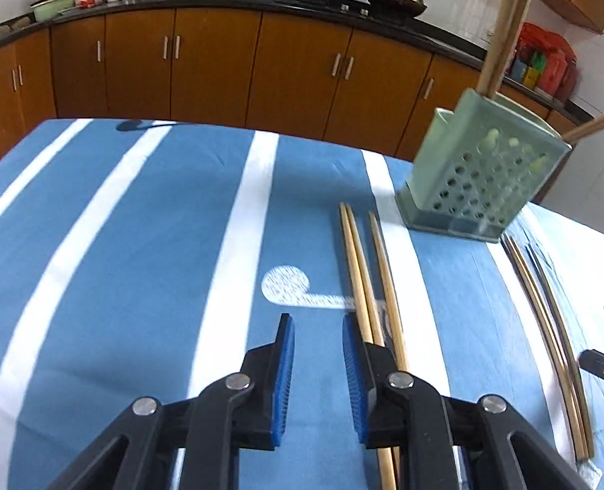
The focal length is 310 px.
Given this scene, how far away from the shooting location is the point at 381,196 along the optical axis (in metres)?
0.318

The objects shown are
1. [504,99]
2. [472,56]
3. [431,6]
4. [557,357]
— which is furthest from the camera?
[472,56]

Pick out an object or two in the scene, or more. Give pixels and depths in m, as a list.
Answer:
- pale green perforated utensil holder (480, 172): 0.238 m
- blue-and-white striped tablecloth (130, 272): 0.194 m

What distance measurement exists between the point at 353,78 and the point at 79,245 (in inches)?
52.86

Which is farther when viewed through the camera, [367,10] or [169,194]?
[367,10]

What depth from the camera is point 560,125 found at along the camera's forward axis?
1.236m

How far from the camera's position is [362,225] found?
0.913 ft

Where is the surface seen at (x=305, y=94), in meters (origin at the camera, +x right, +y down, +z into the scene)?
(0.007, -0.693, 1.294)

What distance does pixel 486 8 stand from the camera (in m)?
1.263

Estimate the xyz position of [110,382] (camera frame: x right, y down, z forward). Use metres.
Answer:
(-0.111, 0.078, 0.139)

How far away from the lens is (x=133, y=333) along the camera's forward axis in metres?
0.164

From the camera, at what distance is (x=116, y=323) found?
0.542 ft

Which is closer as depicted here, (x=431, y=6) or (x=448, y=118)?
(x=448, y=118)

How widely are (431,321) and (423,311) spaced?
11 mm

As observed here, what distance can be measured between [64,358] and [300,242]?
19.6 cm

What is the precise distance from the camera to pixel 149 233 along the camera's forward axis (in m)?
0.222

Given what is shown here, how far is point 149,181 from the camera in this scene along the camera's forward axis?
26.5cm

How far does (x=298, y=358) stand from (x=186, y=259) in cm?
10.6
